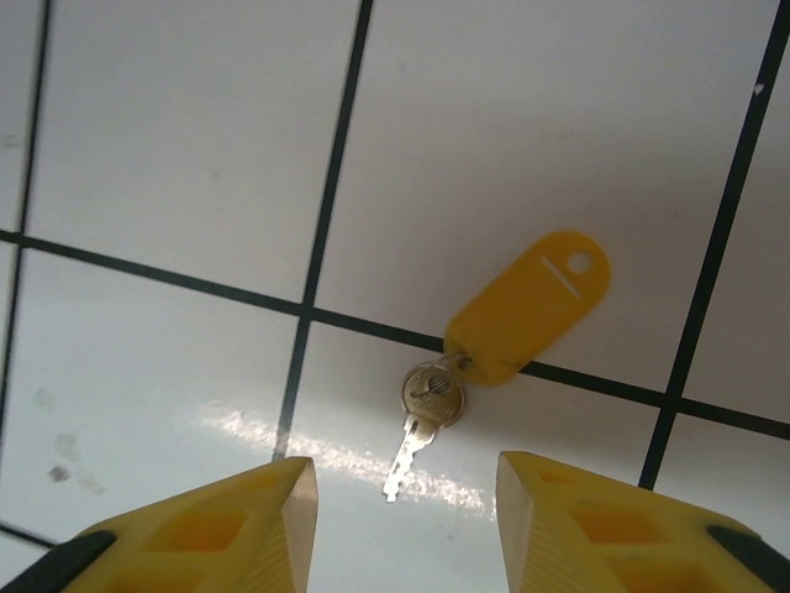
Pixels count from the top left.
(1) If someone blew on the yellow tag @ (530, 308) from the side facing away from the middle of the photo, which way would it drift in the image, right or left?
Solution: left
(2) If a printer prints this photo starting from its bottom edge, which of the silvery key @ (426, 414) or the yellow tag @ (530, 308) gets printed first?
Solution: the silvery key
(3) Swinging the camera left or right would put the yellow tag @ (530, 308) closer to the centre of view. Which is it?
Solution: right
